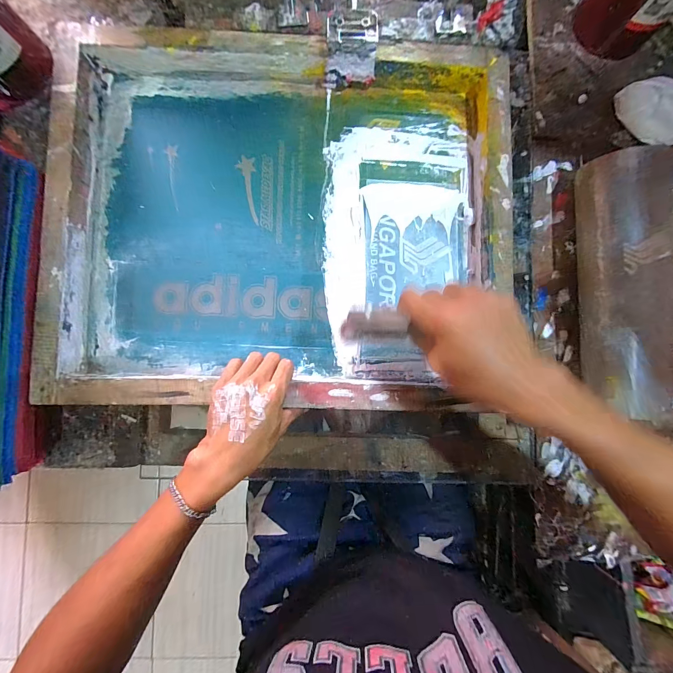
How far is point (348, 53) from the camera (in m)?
0.366
